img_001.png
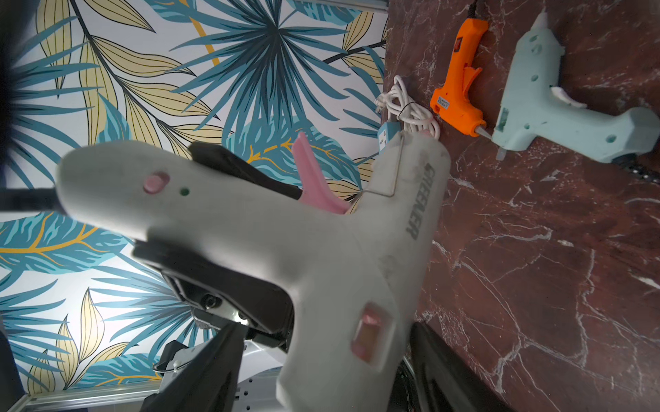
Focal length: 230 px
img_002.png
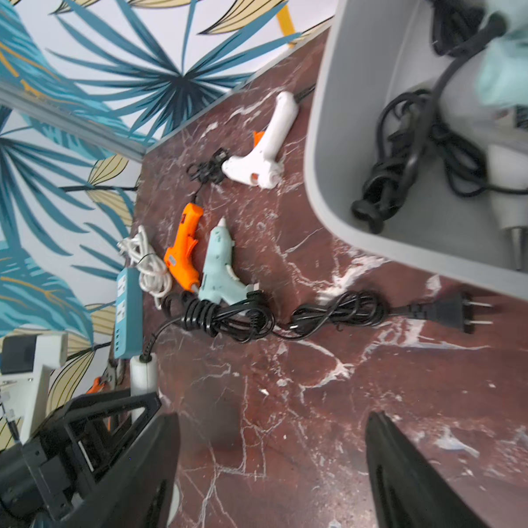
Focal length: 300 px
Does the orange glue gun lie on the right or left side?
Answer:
left
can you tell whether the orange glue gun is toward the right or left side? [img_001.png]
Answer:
right
